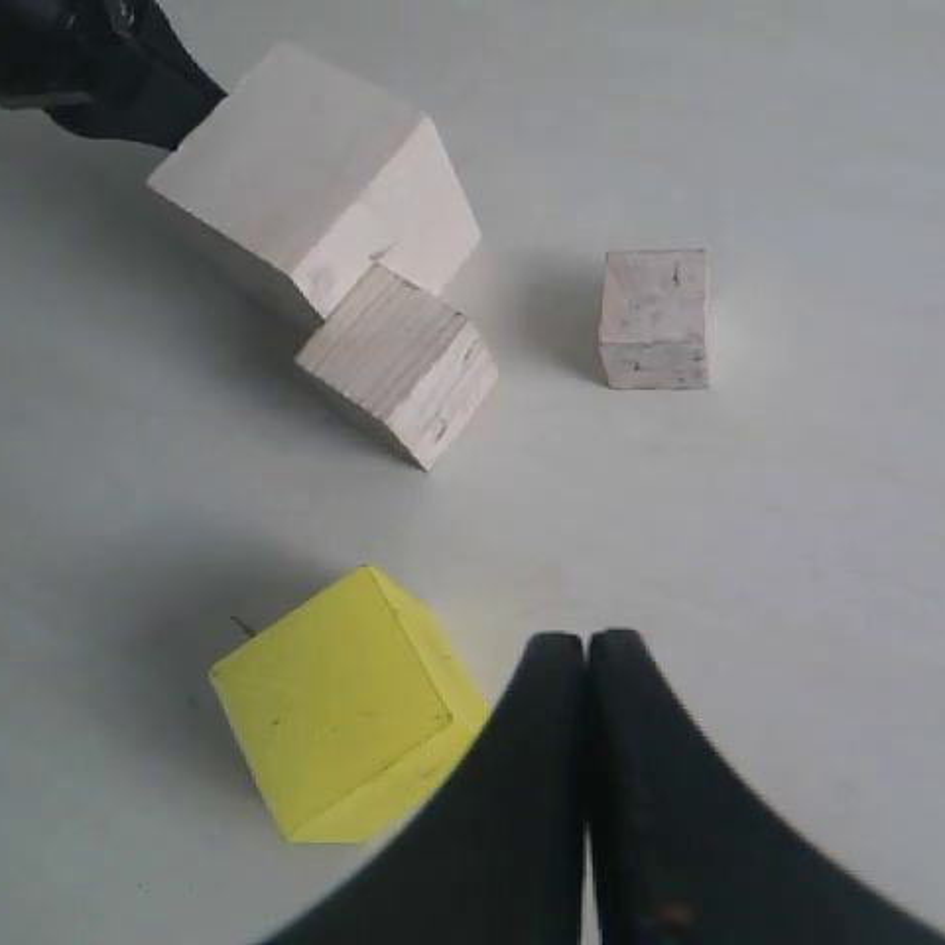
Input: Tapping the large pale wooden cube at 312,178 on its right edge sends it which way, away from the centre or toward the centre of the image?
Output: away from the centre
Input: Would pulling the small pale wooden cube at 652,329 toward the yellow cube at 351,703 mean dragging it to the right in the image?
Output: no
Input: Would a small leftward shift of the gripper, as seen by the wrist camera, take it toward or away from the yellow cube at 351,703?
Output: toward
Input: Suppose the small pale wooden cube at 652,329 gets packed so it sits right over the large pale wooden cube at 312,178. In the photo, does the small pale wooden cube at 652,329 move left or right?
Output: left
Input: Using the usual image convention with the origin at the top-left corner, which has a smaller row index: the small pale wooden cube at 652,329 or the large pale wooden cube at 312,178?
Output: the large pale wooden cube
